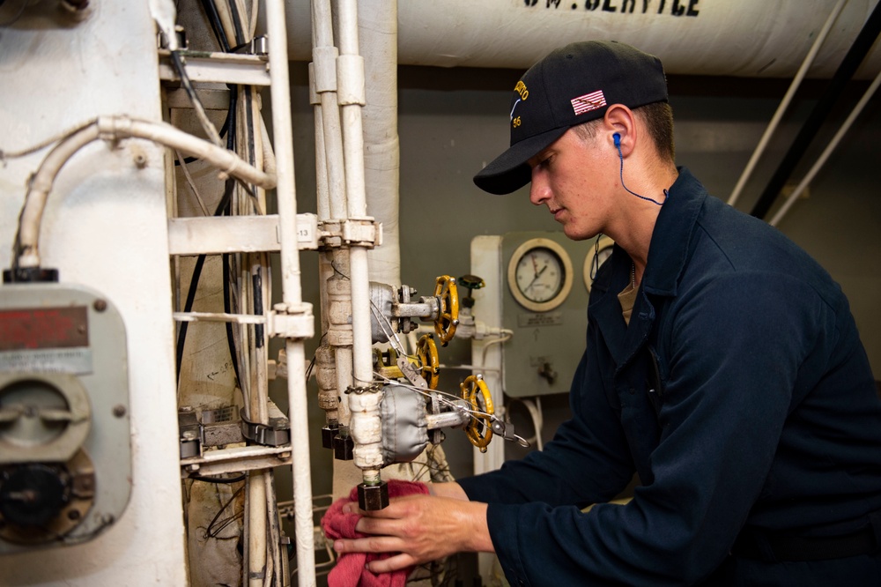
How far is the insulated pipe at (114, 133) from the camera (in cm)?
75.1
